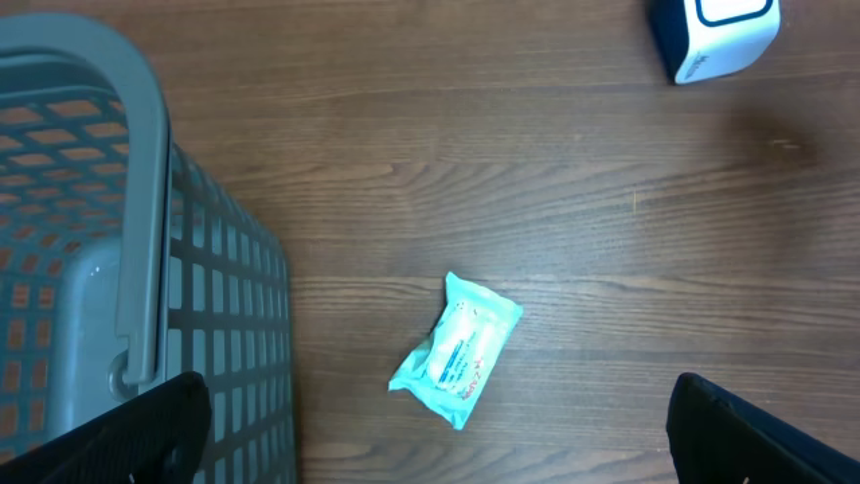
What lateral correction lines the TCP up with the teal plastic packet seen at column 444, row 371 (cm)? Return JSON. Use signs: + is right. -> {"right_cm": 1.1}
how much further forward from fingertips to the teal plastic packet seen at column 444, row 371
In cm, please. Return JSON. -> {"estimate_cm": 23.5}
To center the gripper on the grey basket seen at column 144, row 300, go left or right? Return JSON. -> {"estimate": "left"}
Given the gripper's current pointing direction, how far ahead of the fingertips is the grey basket seen at column 144, row 300 (cm)? Return JSON. -> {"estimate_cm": 7.0}
